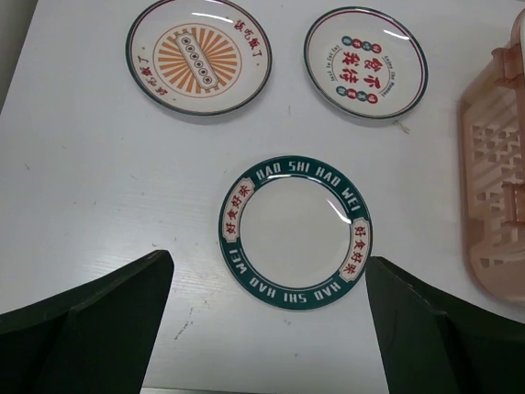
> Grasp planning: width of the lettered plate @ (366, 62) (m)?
It's about 0.199 m across.
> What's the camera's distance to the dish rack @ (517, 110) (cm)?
That's 41.7 cm.
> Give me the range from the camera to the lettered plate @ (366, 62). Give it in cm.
Depth: 56.4 cm.
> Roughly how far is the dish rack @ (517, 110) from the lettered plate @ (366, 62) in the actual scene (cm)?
I'd say 23.6 cm.
